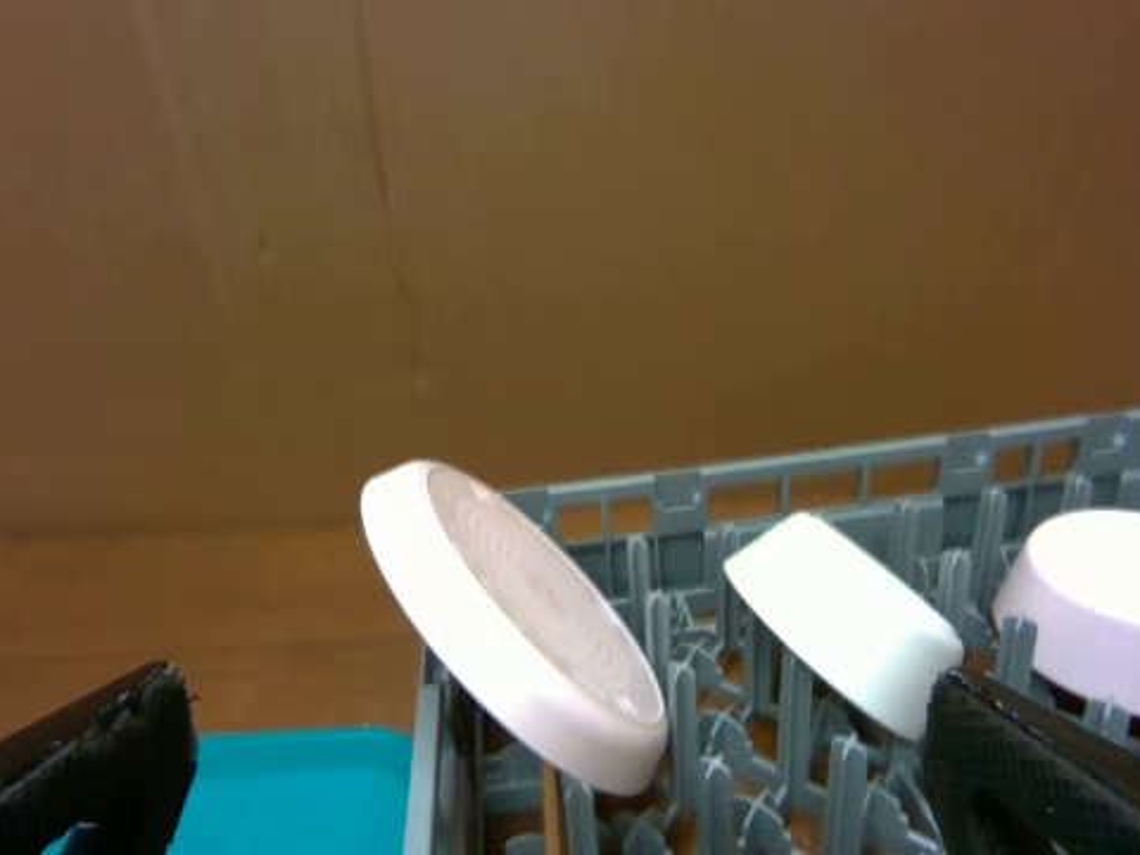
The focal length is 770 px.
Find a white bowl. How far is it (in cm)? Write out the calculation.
Location: (507, 609)
Edges: (390, 474), (651, 778)
Apparent span = sqrt((651 - 390)^2 + (778 - 474)^2) = 401 px
True span: about 16.4 cm
Distance from the camera = focal length * true span / apparent span = 770 * 16.4 / 401 = 31.5 cm
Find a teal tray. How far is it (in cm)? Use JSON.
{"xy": [295, 792], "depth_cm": 40.4}
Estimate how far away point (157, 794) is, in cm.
8.7
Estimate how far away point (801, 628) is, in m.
0.330
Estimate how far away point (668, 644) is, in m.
0.396
